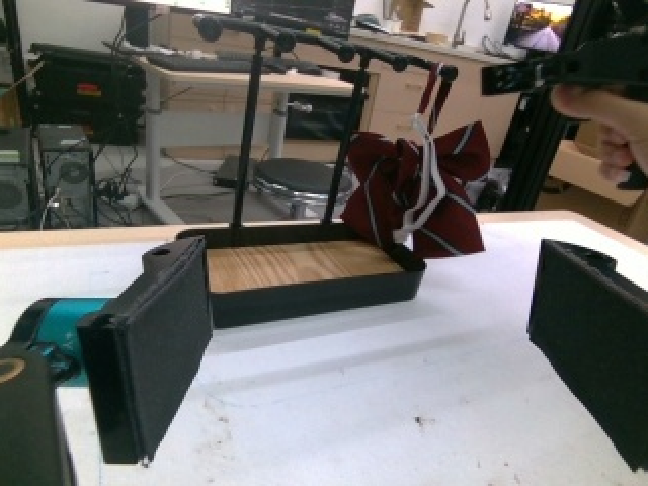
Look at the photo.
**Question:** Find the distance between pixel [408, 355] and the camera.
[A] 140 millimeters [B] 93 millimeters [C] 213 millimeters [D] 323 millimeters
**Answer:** [D]

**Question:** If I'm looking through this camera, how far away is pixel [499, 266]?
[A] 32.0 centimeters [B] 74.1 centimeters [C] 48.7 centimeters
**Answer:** [C]

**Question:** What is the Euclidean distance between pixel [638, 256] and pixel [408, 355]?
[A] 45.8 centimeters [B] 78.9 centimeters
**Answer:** [A]

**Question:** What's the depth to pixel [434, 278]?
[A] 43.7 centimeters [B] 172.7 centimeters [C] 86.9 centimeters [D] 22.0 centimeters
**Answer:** [A]

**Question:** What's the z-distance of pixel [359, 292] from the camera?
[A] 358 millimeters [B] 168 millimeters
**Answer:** [A]

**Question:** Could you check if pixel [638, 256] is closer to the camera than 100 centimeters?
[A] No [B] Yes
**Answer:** [B]

